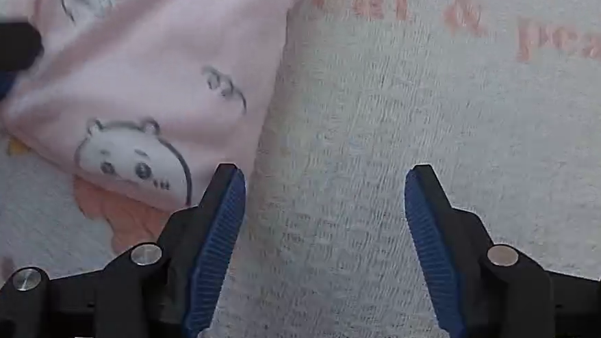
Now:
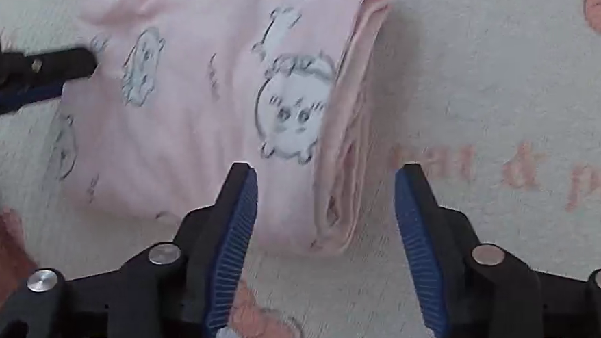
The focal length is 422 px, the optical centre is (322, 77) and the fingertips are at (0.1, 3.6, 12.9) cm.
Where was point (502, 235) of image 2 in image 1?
[453, 76]
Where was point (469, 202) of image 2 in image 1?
[411, 38]
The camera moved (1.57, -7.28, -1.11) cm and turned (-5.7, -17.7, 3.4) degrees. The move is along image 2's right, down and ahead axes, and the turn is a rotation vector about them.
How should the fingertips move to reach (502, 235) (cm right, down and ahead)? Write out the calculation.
Match in image 1: (453, 76)
Lens distortion: too large to triangulate
Estimated depth ≈ 19.8 cm
Right of the camera ≈ 9.5 cm
Down from the camera ≈ 8.3 cm
Offset = (right, down, depth) − fingertips = (9.5, 8.3, 19.8) − (0.1, 3.6, 12.9) = (9.4, 4.7, 6.9) cm
Between the fingers? no
